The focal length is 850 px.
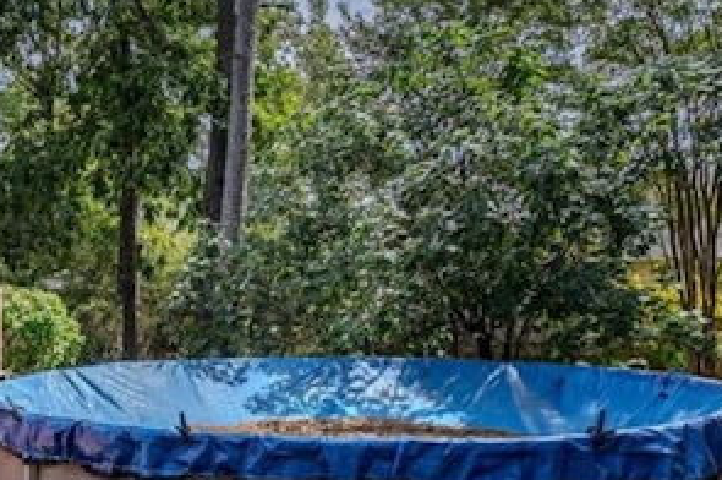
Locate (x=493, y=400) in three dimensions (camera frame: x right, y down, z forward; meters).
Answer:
(1.00, 1.26, 6.81)

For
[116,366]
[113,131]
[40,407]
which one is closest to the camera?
[40,407]

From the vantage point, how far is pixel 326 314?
26.2 feet

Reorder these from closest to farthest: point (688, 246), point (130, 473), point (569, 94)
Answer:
point (130, 473) < point (569, 94) < point (688, 246)

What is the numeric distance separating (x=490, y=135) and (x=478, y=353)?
1.96m

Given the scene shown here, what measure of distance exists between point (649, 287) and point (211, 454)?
224 inches

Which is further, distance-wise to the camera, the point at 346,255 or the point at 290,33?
the point at 290,33

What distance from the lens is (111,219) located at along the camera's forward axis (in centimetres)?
1282

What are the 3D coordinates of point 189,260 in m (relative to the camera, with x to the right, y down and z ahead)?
(-1.71, 0.21, 8.37)

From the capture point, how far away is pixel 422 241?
285 inches

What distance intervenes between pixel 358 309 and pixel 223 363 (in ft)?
4.22

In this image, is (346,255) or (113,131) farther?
(113,131)

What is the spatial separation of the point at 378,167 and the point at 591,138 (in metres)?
1.94

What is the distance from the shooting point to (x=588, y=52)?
12263 mm

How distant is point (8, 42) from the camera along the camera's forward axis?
11107mm

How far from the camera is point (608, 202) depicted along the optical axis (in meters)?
7.39

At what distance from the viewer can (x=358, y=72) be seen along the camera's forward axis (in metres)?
12.5

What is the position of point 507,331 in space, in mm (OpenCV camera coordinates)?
(1284, 837, 7916)

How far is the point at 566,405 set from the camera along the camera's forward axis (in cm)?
656

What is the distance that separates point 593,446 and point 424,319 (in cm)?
427

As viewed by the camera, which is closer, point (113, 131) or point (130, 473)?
point (130, 473)

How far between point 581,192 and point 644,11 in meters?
5.63

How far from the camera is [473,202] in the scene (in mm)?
7217
